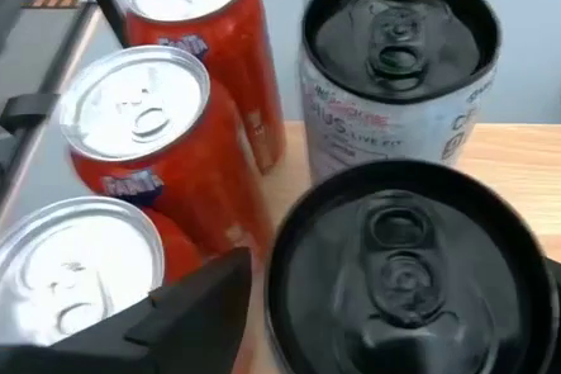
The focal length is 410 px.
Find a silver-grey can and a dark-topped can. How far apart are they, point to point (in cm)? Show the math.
Silver-grey can: pixel (72, 268), depth ≈ 12.0 cm
Dark-topped can: pixel (398, 55), depth ≈ 11.2 cm
Offset in the image plane ≈ 11.2 cm
Depth offset = 12.0 − 11.2 = 0.8 cm
Straight-line distance = √(offset in the image plane² + depth offset²) = √(11.2² + 0.8²) = 11.2 cm
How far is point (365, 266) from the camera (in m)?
0.09
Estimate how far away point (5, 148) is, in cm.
34.8
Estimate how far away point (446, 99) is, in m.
0.10
